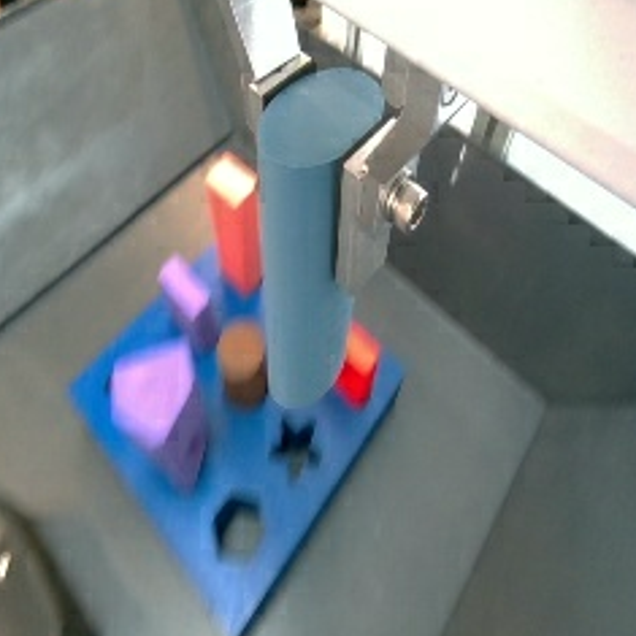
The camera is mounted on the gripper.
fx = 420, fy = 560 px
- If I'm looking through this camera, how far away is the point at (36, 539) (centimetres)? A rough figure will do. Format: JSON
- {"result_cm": 36}
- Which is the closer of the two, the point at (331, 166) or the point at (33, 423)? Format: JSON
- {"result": "point at (331, 166)"}
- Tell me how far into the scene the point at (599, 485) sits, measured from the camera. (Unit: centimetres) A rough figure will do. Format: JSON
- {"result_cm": 36}
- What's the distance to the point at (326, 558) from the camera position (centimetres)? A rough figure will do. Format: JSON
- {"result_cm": 38}
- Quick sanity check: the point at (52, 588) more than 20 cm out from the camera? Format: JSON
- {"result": true}
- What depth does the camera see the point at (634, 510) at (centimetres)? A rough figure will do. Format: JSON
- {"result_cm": 34}
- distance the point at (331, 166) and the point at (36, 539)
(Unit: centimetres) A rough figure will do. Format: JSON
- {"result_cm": 39}
